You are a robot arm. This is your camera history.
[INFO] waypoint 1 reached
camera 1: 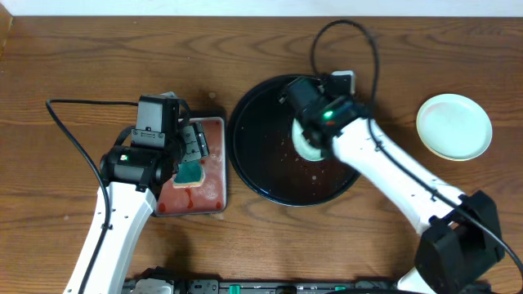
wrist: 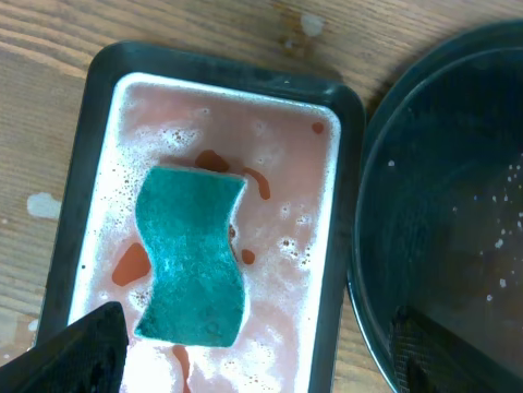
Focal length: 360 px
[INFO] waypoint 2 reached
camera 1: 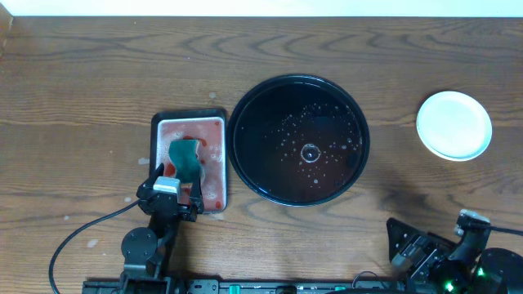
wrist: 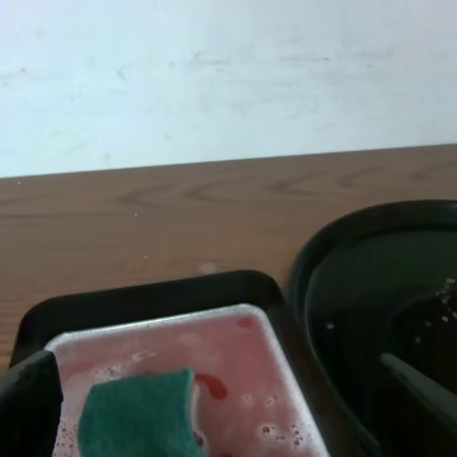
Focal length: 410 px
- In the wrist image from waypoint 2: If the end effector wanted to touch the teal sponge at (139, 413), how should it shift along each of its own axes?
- Left by 1.7 inches, down by 4.9 inches, forward by 3.7 inches
